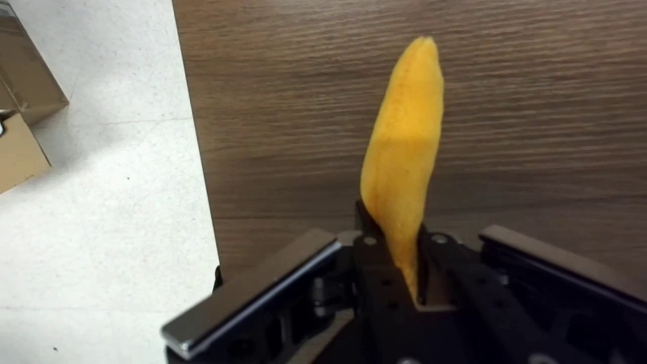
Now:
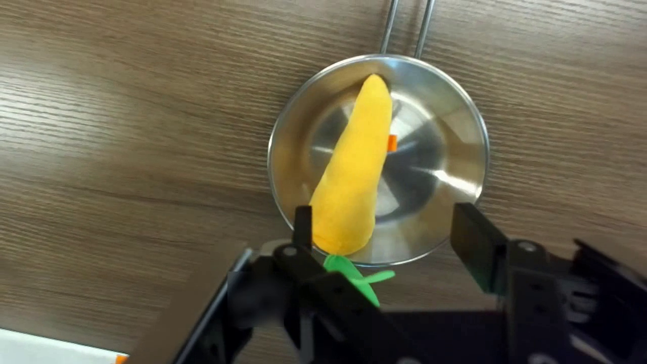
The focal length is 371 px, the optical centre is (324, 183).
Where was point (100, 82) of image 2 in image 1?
hidden
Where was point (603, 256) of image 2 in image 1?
on the gripper
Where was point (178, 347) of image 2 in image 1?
on the gripper
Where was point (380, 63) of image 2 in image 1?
out of view
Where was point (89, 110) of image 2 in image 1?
hidden
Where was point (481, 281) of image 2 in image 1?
on the gripper
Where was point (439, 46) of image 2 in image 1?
out of view
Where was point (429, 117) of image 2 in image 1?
out of view
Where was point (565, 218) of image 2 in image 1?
out of view
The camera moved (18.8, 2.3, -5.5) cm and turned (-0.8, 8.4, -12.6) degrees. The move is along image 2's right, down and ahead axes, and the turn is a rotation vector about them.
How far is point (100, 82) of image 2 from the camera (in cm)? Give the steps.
In image 1: hidden, so can't triangulate
Estimated depth ≈ 25.9 cm
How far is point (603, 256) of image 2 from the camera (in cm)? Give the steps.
In image 1: it moves with the camera, so can't triangulate
Estimated depth ≈ 11.5 cm
